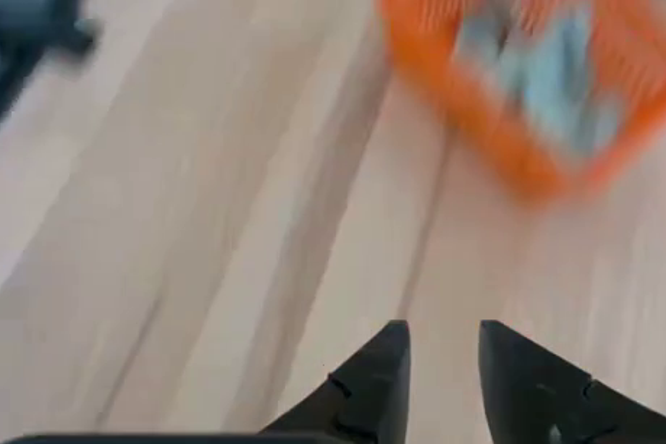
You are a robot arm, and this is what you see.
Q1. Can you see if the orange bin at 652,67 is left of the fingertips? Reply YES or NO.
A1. NO.

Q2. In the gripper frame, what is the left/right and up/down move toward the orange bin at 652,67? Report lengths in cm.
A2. right by 12.9, up by 6.5

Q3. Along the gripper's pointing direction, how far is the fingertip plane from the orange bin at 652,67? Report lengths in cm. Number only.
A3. 18.0

